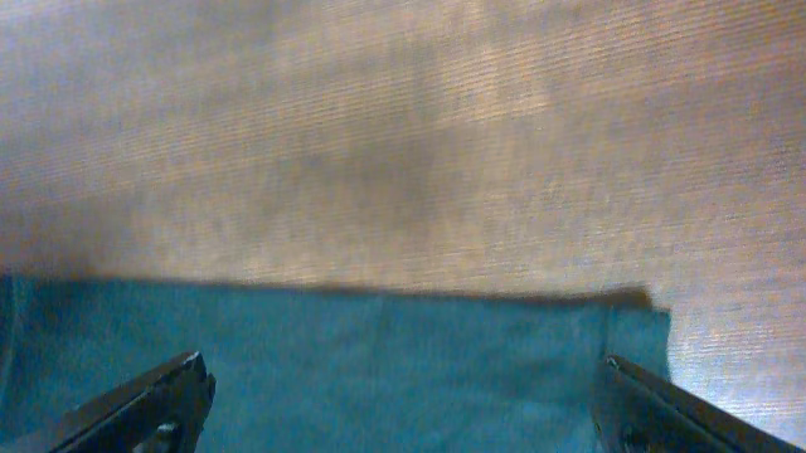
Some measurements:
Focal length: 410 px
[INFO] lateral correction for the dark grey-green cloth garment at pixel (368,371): Left.
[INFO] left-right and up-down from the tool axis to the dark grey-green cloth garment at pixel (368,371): 0.015m to the left / 0.069m down.
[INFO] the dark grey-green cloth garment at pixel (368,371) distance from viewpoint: 0.189m.
